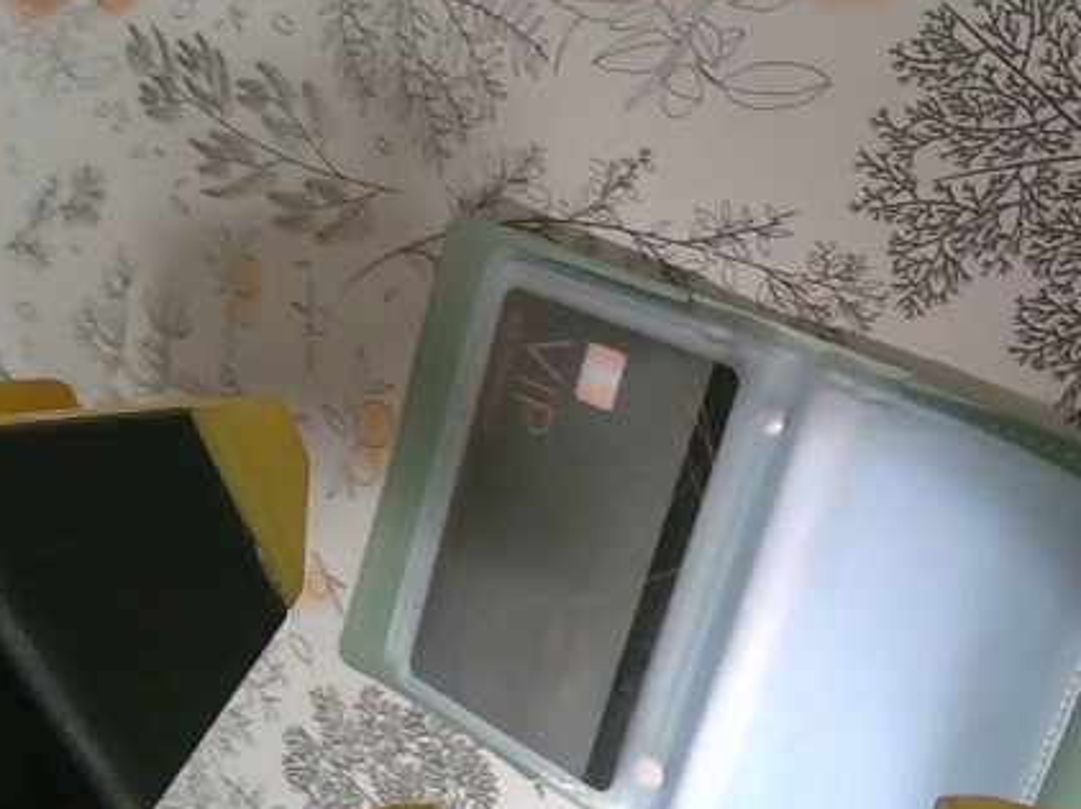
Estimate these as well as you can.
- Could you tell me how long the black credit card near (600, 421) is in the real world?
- ~85 mm.
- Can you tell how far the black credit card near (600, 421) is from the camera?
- ~188 mm.
